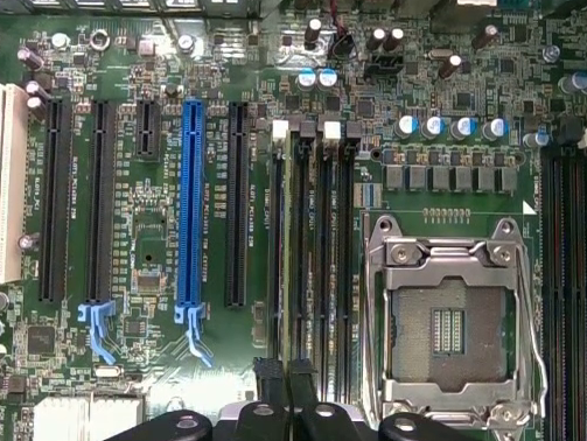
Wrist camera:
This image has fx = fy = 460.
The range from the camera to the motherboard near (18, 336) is 20.0 cm.
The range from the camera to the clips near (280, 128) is 19.2 cm.
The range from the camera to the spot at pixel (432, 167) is 21.3 cm.
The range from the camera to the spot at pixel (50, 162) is 19.6 cm.
